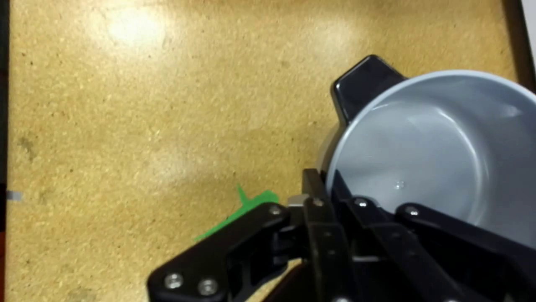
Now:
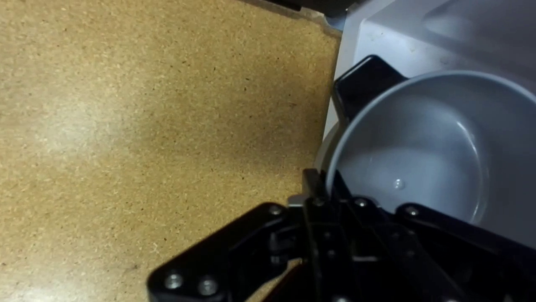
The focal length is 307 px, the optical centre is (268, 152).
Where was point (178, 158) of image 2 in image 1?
[410, 28]
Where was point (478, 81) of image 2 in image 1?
moved
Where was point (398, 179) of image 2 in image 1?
moved
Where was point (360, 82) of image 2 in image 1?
moved
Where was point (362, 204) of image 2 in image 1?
on the gripper
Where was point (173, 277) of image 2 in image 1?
on the gripper
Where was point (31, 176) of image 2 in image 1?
[319, 58]
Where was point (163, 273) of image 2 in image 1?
on the gripper
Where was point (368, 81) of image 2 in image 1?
moved
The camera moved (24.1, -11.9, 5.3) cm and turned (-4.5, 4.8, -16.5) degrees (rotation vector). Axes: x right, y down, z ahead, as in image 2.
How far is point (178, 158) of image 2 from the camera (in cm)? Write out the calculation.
Same point in image 1: (410, 28)
Lens distortion: small
Without the rotation = (410, 28) rotated by (4.5, -4.8, 16.5) degrees = (416, 47)
Disparity in x = 416 - 178 = 238 px
Pixels from centre = 416 - 268 = 148 px
Depth = (focal length · move right - pixels from centre · move ahead) / disparity = (307 · 24.1 - 148 · 5.3) / 238 = (7398.7 - 784.4) / 238 = 6614.3 / 238 = 27.8 cm
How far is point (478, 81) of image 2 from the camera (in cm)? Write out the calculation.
Same point in image 1: it moved, so can't triangulate
Estimated depth ≈ 14.7 cm
